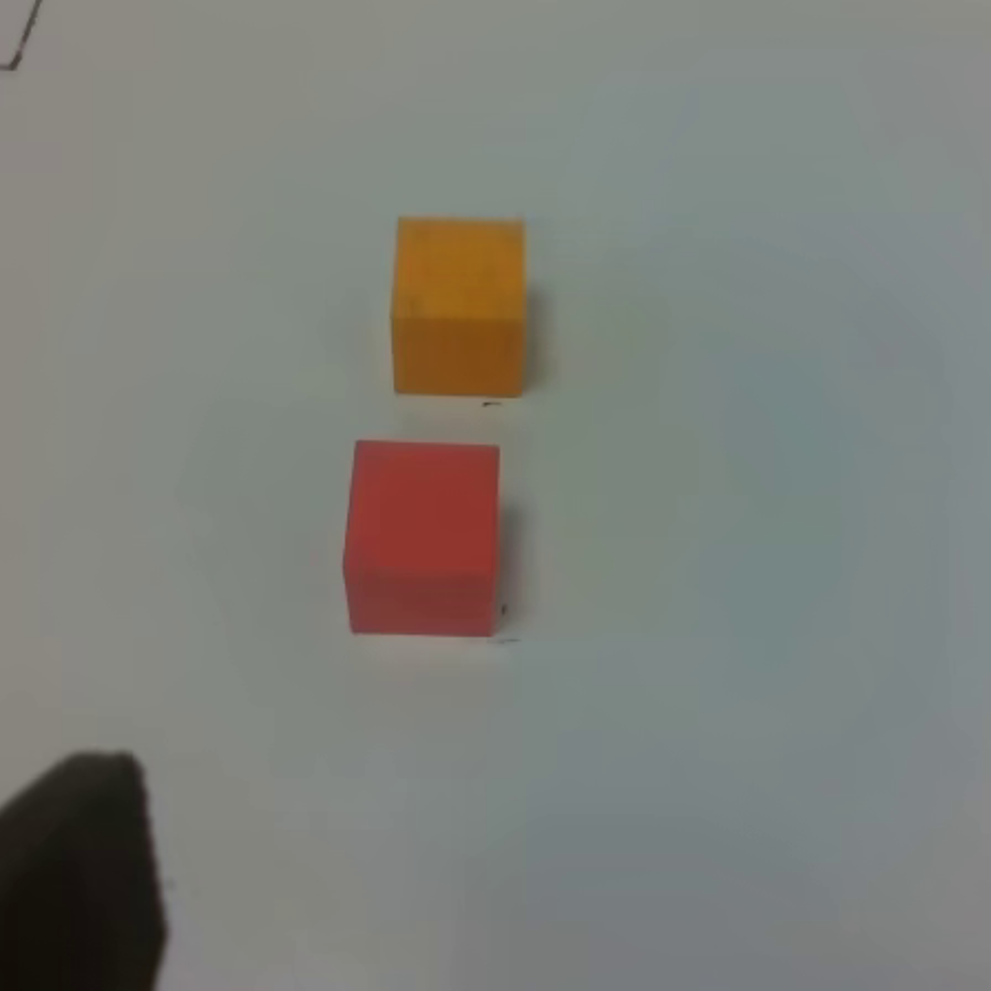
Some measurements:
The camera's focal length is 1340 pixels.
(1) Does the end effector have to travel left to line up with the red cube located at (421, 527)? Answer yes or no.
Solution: yes
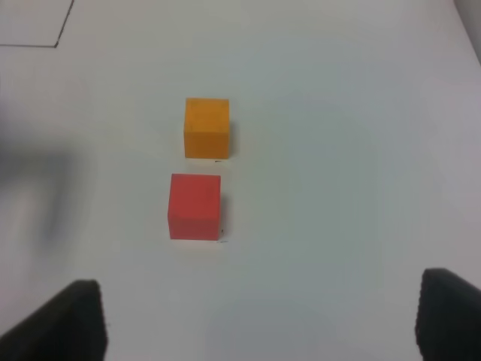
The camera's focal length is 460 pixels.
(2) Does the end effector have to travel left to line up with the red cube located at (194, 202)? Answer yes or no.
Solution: yes
